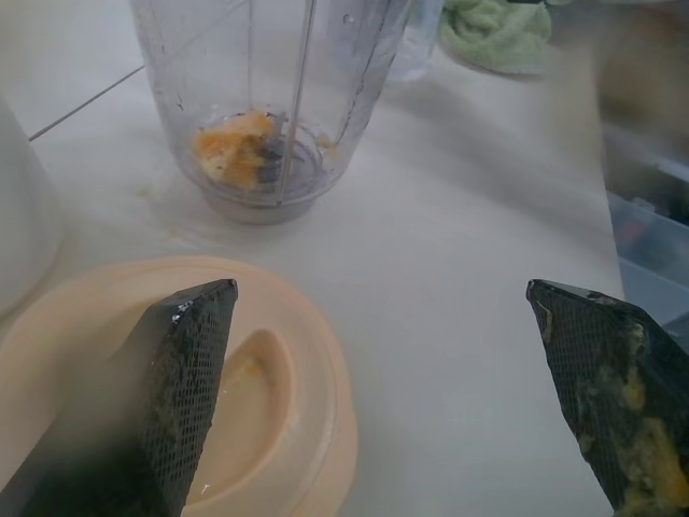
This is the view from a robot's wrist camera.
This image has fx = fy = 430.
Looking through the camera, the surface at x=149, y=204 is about 0.23 m away.
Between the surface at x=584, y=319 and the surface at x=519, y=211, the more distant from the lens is the surface at x=519, y=211.
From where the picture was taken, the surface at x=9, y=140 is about 0.16 m away.
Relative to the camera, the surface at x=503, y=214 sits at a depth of 0.29 m.
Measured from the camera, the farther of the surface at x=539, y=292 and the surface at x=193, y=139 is the surface at x=193, y=139.
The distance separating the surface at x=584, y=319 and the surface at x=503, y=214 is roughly 0.23 m.
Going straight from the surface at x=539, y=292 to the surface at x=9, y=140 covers 0.19 m.
